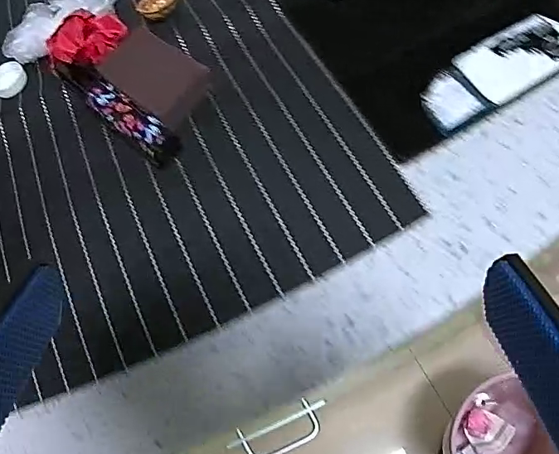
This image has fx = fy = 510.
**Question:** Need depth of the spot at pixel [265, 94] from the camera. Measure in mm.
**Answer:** 351 mm

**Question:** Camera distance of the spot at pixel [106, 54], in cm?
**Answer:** 34.7 cm

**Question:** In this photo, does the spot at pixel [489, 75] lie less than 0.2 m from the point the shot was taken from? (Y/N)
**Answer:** N

